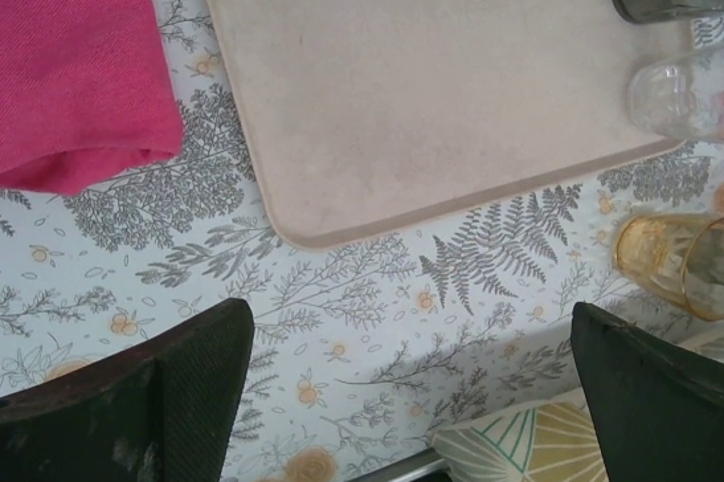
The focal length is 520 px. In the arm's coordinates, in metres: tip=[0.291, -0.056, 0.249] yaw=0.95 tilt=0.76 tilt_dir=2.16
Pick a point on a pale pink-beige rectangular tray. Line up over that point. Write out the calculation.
Pale pink-beige rectangular tray: pixel (424, 73)
Where the gripper would land: (308, 220)
Error right in the image ≈ 0.087 m
Error up in the image ≈ 0.105 m
Image right, in the arm's axes = (cos(yaw), sin(yaw)) = (cos(0.95), sin(0.95)) = (0.582, 0.813)
Image up, in the arm's axes = (-sin(yaw), cos(yaw)) = (-0.813, 0.582)
Move = error right × image right + error up × image up = 0.087 × (0.582, 0.813) + 0.105 × (-0.813, 0.582) = (-0.035, 0.132) m
Goal = tip + move = (0.291, -0.056) + (-0.035, 0.132) = (0.256, 0.076) m
Distance to move = √((-0.035)² + 0.132²) = 0.137 m
Lined up before the move (within 0.02 m)? 0.137 ≥ 0.02, so no
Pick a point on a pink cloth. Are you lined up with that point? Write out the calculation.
Pink cloth: pixel (82, 109)
Where the gripper would land: (308, 220)
Error right in the image ≈ -0.129 m
Error up in the image ≈ 0.072 m
Image right, in the arm's axes = (cos(yaw), sin(yaw)) = (cos(0.95), sin(0.95)) = (0.582, 0.813)
Image up, in the arm's axes = (-sin(yaw), cos(yaw)) = (-0.813, 0.582)
Move = error right × image right + error up × image up = -0.129 × (0.582, 0.813) + 0.072 × (-0.813, 0.582) = (-0.134, -0.063) m
Goal = tip + move = (0.291, -0.056) + (-0.134, -0.063) = (0.157, -0.119) m
Distance to move = √((-0.134)² + (-0.063)²) = 0.148 m
Lined up (within 0.02 m)? 0.148 ≥ 0.02, so no
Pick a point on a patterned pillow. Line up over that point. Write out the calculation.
Patterned pillow: pixel (526, 464)
Where the gripper would land: (308, 220)
Error right in the image ≈ 0.134 m
Error up in the image ≈ -0.167 m
Image right, in the arm's axes = (cos(yaw), sin(yaw)) = (cos(0.95), sin(0.95)) = (0.582, 0.813)
Image up, in the arm's axes = (-sin(yaw), cos(yaw)) = (-0.813, 0.582)
Move = error right × image right + error up × image up = 0.134 × (0.582, 0.813) + (-0.167) × (-0.813, 0.582) = (0.214, 0.012) m
Goal = tip + move = (0.291, -0.056) + (0.214, 0.012) = (0.505, -0.044) m
Distance to move = √(0.214² + 0.012²) = 0.214 m
Lined up before the move (within 0.02 m)? 0.214 ≥ 0.02, so no
